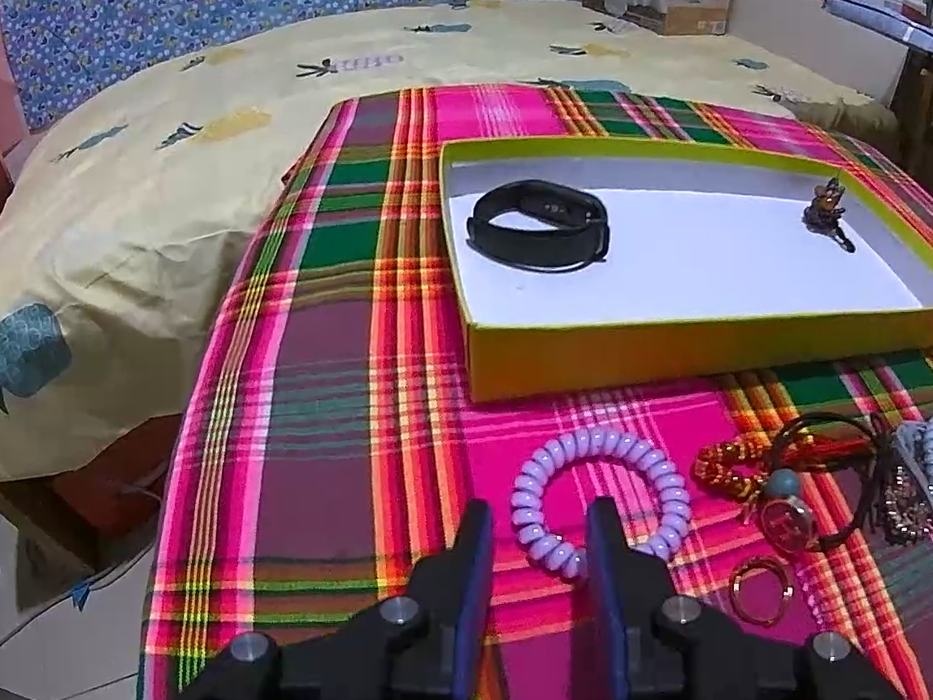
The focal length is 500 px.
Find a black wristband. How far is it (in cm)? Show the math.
Position in the image: (577, 238)
Endpoints: (467, 224), (607, 224)
Apparent size = 607 − 467 = 140 px
Real size ≈ 6.3 cm
Depth = focal length × real size ÷ apparent size = 500 × 6.3 ÷ 140 = 22.5 cm
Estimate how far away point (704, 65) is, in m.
0.909
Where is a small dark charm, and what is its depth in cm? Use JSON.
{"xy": [826, 213], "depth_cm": 26.4}
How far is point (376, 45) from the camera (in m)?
0.821
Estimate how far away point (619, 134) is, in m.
0.341
